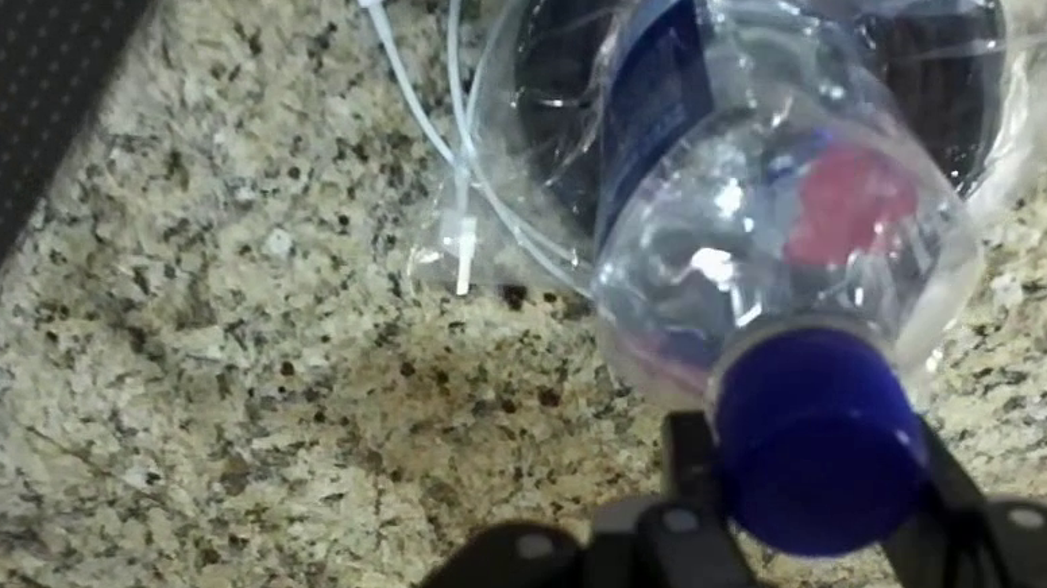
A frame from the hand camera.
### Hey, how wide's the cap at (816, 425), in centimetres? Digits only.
2.9

